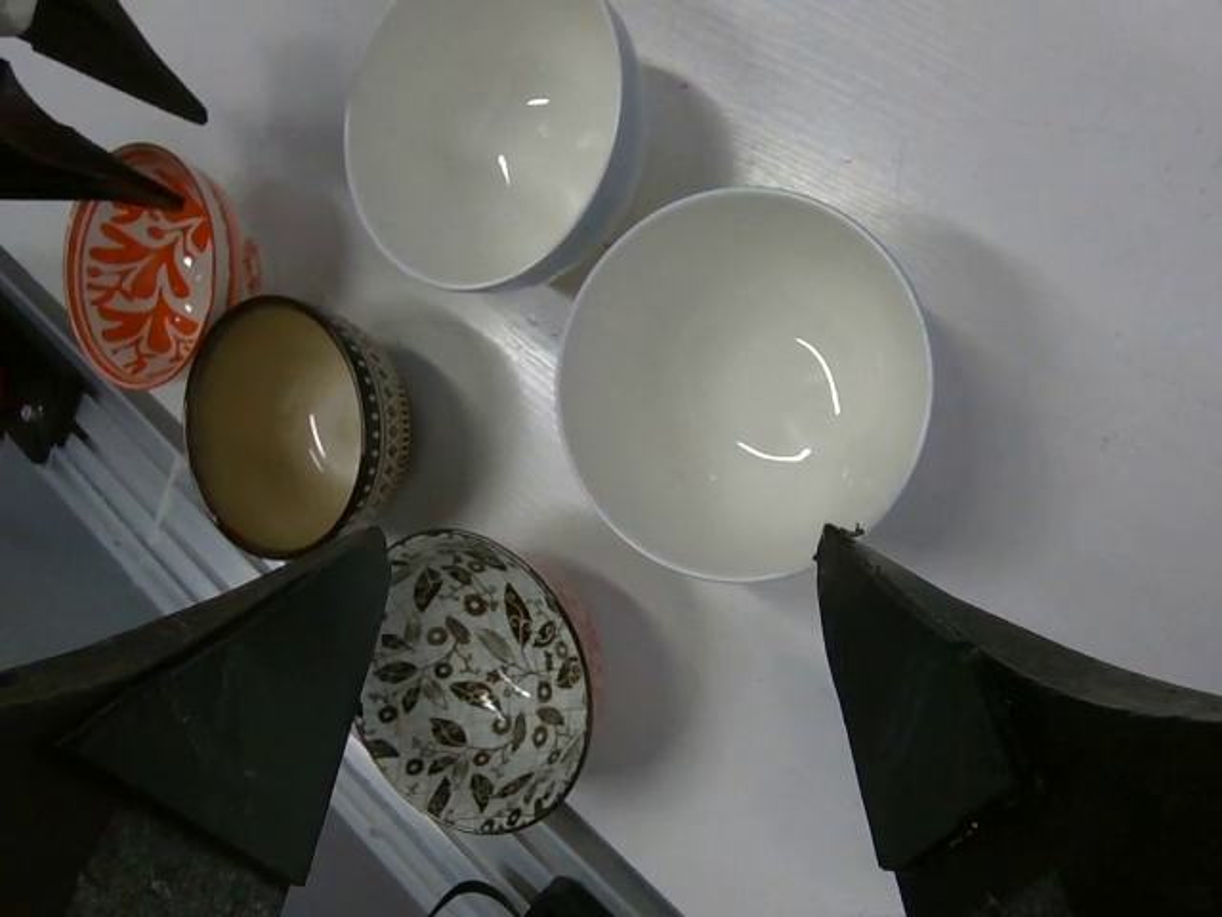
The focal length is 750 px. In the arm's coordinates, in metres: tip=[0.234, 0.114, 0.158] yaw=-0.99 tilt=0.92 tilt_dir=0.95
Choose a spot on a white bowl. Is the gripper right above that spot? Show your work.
White bowl: at (745, 383)
Where the gripper would land: (763, 497)
Gap right in the image ≈ -0.012 m
Gap up in the image ≈ 0.039 m
Image right, in the arm's axes = (cos(yaw), sin(yaw)) = (cos(-0.99), sin(-0.99)) = (0.549, -0.836)
Image up, in the arm's axes = (-sin(yaw), cos(yaw)) = (0.836, 0.549)
Move = gap right * image right + gap up * image up = -0.012 * (0.549, -0.836) + 0.039 * (0.836, 0.549) = (0.026, 0.031) m
Target = tip + move = (0.234, 0.114) + (0.026, 0.031) = (0.260, 0.145) m
Length of the move = sqrt(0.026^2 + 0.031^2) = 0.040 m
Lined up (within 0.02 m)? 0.040 >= 0.02, so no
